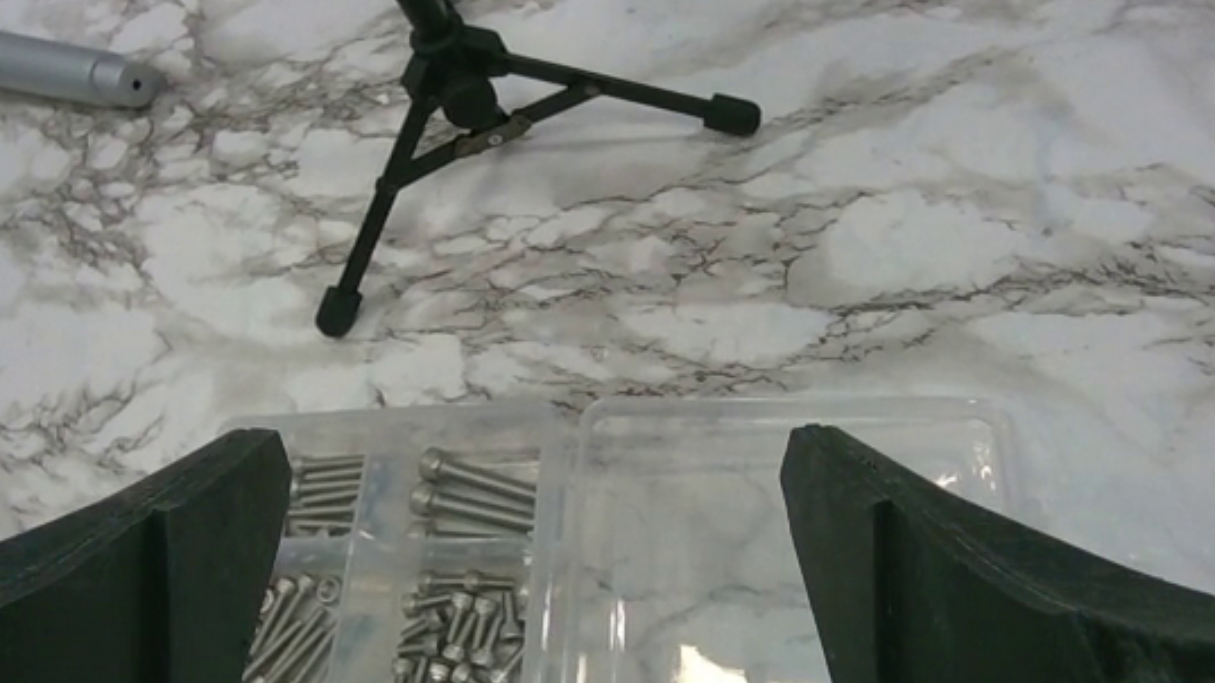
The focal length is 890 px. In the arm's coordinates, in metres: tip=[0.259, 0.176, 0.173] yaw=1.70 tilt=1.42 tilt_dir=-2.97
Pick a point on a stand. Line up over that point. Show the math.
Stand: pixel (455, 59)
Spot straight below the gripper: (707, 646)
Offset right in the picture ≈ -0.065 m
Offset up in the picture ≈ 0.210 m
Picture right, in the arm's axes = (cos(yaw), sin(yaw)) = (cos(1.70), sin(1.70)) = (-0.129, 0.992)
Picture up, in the arm's axes = (-sin(yaw), cos(yaw)) = (-0.992, -0.129)
Move = offset right × picture right + offset up × picture up = -0.065 × (-0.129, 0.992) + 0.210 × (-0.992, -0.129) = (-0.200, -0.092) m
New position = tip + move = (0.259, 0.176) + (-0.200, -0.092) = (0.059, 0.084) m
Length of the move = √((-0.200)² + (-0.092)²) = 0.220 m
Lined up before the move (within 0.02 m)? 0.220 ≥ 0.02, so no
